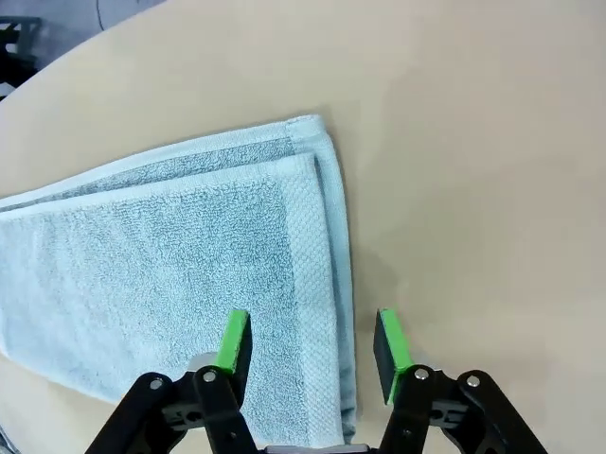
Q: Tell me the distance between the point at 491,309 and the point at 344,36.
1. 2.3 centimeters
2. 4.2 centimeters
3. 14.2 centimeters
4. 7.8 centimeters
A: 3
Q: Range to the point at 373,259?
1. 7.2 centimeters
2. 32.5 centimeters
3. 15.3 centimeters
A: 3
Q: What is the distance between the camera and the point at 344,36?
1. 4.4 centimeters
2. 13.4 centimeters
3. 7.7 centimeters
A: 2
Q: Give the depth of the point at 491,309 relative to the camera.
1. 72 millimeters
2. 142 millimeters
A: 2
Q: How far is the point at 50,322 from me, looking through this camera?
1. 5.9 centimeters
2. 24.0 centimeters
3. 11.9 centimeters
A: 2
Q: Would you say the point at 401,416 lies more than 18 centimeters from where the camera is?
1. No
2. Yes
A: 1
